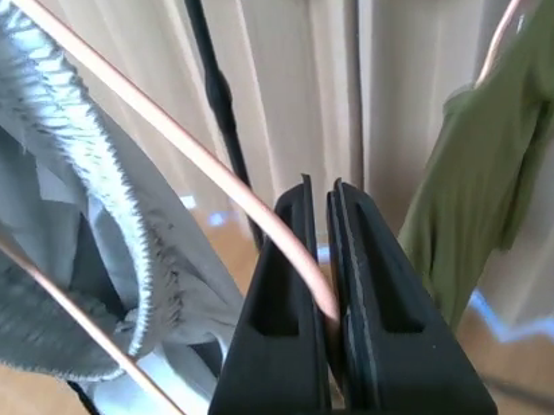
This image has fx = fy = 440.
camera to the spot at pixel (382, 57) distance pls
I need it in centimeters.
66.2
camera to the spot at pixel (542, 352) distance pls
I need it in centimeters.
102.6
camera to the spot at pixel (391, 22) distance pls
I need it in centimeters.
61.7
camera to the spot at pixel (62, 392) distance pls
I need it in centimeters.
122.2
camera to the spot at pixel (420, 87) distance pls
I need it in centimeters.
69.5
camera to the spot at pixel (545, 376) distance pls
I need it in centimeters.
99.3
